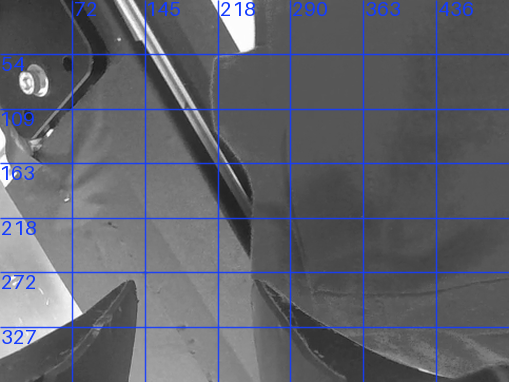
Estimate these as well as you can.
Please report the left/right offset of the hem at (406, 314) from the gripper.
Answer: Right by 0.071 m
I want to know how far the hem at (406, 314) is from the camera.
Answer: 0.136 m
